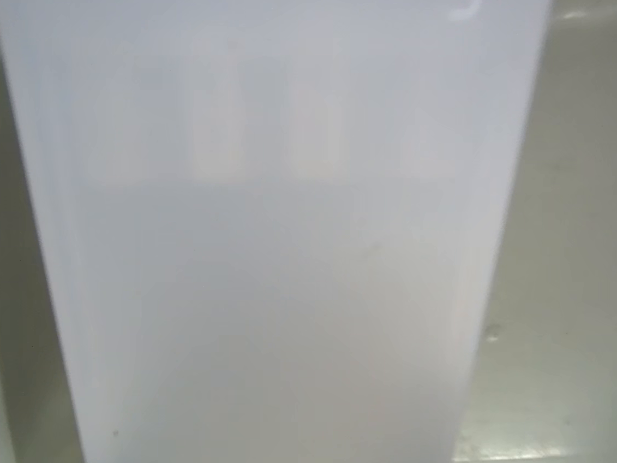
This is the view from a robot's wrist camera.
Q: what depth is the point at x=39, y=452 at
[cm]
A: 9.9 cm.
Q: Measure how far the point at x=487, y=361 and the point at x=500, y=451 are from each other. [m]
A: 0.037 m.
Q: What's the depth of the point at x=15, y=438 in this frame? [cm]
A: 9.7 cm.
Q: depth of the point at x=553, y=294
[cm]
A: 15.4 cm.
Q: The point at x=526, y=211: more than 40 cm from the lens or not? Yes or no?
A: No.
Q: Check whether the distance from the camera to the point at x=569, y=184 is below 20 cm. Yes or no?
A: Yes.
